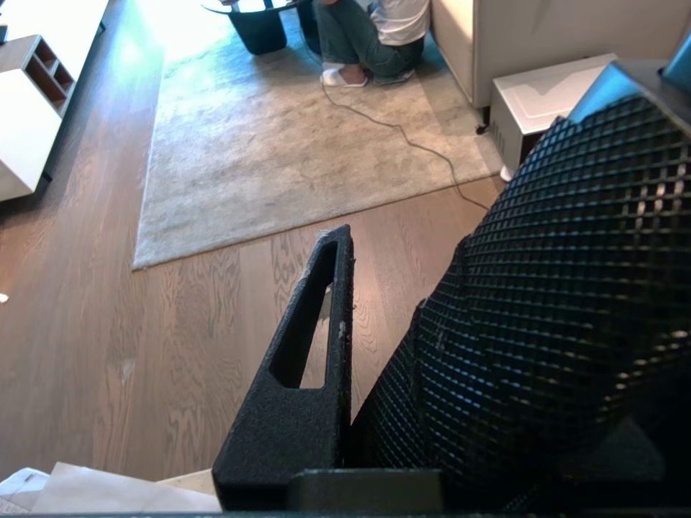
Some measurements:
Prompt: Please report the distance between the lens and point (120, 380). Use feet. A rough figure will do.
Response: around 6 ft

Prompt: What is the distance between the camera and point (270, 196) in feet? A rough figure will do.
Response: around 7 ft

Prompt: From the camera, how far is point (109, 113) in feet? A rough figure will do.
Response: around 10 ft

